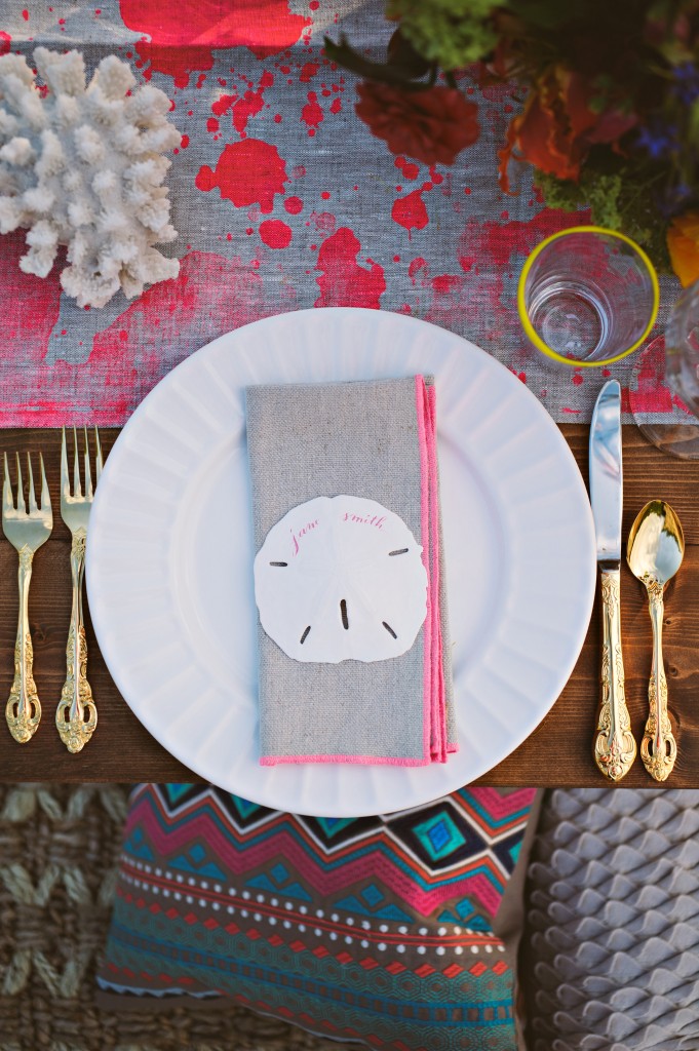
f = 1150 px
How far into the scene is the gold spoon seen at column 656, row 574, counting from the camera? around 0.67 m
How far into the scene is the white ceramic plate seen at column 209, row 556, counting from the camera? around 0.67 m
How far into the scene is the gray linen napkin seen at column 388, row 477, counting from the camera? around 0.65 m
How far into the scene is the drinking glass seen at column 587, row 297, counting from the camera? around 0.67 m
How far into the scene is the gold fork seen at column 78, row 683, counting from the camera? around 0.66 m
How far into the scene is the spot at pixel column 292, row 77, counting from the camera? around 0.70 m
